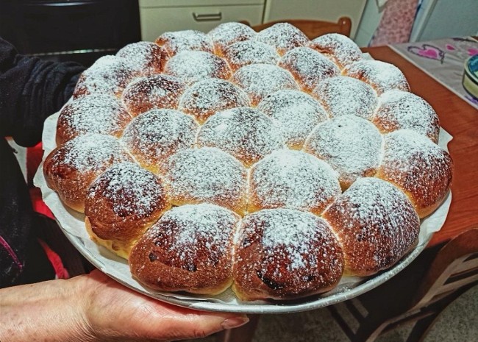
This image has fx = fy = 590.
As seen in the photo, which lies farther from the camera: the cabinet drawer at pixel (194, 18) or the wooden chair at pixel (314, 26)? The cabinet drawer is more distant.
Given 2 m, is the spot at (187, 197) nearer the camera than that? Yes.
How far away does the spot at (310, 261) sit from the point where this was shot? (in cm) It's about 93.6 cm away.
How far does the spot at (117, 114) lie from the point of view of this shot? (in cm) It's roughly 112.7 cm from the lens.
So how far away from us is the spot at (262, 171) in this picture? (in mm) Looks like 1033 mm.
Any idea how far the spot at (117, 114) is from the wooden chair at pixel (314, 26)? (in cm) Roughly 91.5 cm in a straight line.
